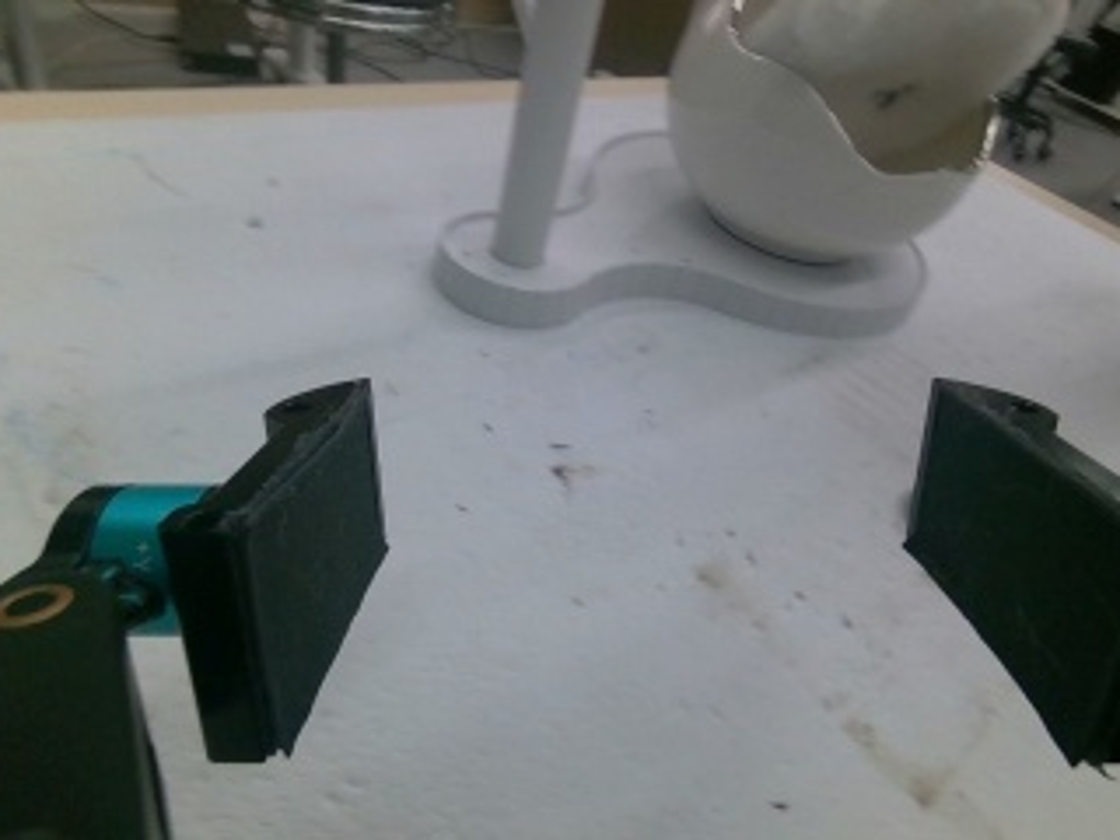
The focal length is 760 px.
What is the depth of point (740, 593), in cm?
20.5
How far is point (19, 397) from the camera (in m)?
0.195
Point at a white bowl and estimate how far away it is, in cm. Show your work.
Position in the image: (785, 180)
Edges: (671, 98), (953, 204)
Size in the image = sqrt((953 - 671)**2 + (204 - 98)**2) = 301 px
Physical size ~ 12.1 cm
Distance = focal length * physical size / size in the image = 760 * 12.1 / 301 = 30.6 cm
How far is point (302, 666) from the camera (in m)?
0.078
